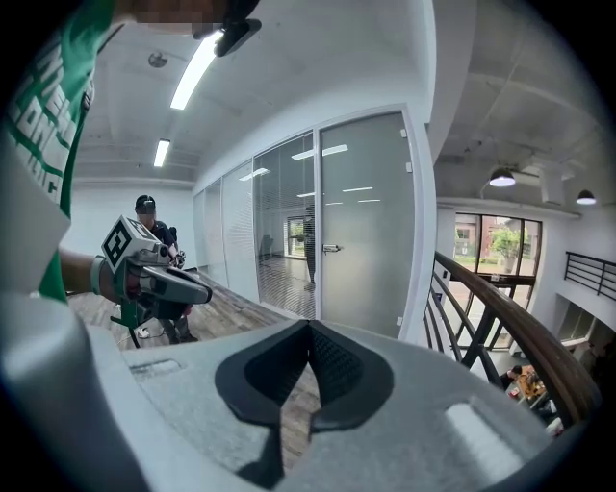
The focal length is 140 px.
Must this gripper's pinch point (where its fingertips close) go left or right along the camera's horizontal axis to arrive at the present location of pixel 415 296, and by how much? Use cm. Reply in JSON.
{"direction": "right", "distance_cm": 92.4}

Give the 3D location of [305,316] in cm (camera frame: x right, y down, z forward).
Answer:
(-3.5, 91.8, 178.6)

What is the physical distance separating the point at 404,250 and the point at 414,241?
0.363ft

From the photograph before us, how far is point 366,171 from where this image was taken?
4.001 ft

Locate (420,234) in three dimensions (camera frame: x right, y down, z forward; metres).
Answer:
(0.900, -0.090, 1.007)

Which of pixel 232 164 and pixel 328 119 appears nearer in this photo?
pixel 328 119

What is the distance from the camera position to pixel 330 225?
1486 mm

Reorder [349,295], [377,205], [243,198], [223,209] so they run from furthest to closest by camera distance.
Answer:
1. [223,209]
2. [243,198]
3. [349,295]
4. [377,205]

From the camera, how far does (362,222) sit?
1305mm

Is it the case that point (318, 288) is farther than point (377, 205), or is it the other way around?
point (318, 288)

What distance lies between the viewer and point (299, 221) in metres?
1.655

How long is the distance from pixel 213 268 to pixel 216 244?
711 mm

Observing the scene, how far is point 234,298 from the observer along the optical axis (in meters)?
2.488

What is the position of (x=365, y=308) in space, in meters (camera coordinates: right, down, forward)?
(0.580, 0.642, 1.366)

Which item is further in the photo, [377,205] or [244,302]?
[244,302]

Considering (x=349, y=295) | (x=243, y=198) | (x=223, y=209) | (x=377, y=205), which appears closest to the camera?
(x=377, y=205)

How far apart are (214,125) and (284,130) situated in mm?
2305

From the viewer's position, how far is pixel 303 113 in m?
1.434

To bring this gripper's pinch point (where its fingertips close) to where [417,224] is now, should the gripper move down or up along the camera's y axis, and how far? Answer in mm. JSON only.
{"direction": "up", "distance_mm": 230}

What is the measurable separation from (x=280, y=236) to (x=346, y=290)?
1.027 metres

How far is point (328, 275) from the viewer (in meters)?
1.562

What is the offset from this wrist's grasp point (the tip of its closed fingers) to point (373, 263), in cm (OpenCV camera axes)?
(61.7, 11.1, 117.7)

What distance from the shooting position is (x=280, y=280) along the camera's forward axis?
6.371 ft

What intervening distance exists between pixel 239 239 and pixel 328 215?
5.525 feet

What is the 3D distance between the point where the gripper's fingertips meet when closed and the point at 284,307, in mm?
2079

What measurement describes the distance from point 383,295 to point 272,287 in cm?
147.4

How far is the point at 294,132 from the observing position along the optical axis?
1.535m
